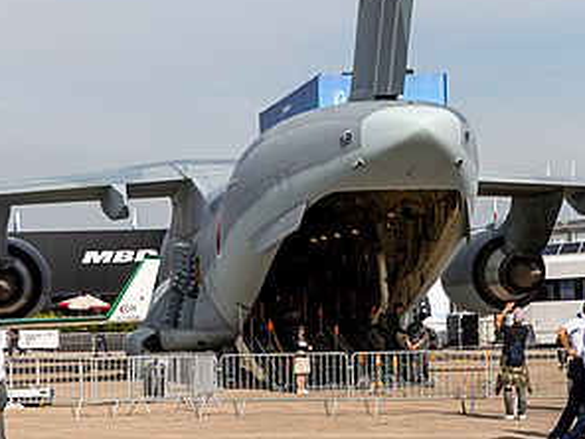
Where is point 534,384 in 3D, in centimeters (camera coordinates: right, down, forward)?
(472, 321, 3590)

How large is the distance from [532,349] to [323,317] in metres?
10.1

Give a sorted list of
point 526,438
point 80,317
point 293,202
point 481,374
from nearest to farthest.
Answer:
point 526,438 < point 293,202 < point 481,374 < point 80,317

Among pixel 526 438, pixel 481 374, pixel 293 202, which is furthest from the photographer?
pixel 481 374

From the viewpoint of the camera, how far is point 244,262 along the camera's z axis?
32342 mm

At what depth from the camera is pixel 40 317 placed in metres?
76.6

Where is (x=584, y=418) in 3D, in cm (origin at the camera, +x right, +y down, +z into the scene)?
(306, 208, 1935)

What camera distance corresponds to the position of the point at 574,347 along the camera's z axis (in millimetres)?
20254

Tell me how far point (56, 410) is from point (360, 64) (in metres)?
7.54

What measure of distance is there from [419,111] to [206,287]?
9.16 meters

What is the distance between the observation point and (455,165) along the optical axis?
91.9ft

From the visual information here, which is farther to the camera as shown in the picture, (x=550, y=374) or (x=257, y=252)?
(x=550, y=374)

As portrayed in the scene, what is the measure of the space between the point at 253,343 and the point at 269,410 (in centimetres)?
659

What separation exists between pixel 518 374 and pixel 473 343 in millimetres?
40756

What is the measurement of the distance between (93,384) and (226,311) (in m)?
4.12

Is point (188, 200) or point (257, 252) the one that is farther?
point (188, 200)

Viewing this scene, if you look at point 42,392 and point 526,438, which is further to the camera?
point 42,392

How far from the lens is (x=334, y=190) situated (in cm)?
2876

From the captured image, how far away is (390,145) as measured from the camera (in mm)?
27265

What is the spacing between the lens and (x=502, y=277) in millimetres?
37181

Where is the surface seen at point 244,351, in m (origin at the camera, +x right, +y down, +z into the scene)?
(-0.93, 2.52, 35.54)

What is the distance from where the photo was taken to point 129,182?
122 ft

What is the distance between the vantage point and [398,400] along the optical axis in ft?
100
